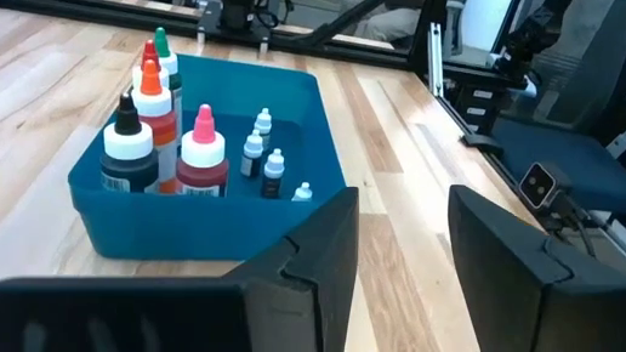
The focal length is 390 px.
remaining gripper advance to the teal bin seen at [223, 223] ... 15 centimetres
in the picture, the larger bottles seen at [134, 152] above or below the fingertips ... above
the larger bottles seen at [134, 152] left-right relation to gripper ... left
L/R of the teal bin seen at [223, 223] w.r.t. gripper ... left
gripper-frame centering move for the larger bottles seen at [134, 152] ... left: 16 centimetres and down: 4 centimetres
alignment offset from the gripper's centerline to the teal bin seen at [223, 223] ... left: 12 centimetres and down: 10 centimetres
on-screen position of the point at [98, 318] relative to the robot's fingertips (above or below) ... below
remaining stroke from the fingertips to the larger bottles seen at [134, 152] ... 14 centimetres
